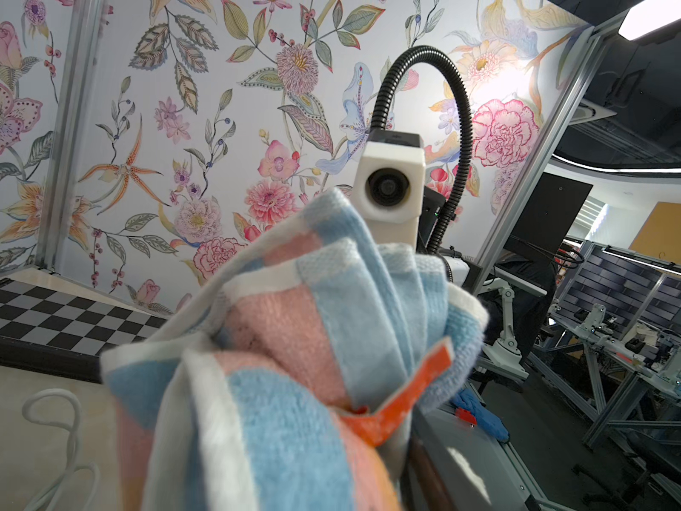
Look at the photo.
<question>Let me know the depth of point (532, 165). Answer in meters. No need to be exact.</question>
<answer>About 0.69 meters from the camera.</answer>
<question>Compare the depth of the chessboard at (35, 317) and point (258, 188); which is closer to the camera?</question>
<answer>Looks like the chessboard at (35, 317).</answer>
<question>Would you say point (275, 126) lies more than 0.3 meters from where the camera is?</question>
<answer>Yes.</answer>
<question>Find the depth of point (197, 30). Answer in meters. No need to be exact.</question>
<answer>The camera is 0.61 meters from point (197, 30).</answer>
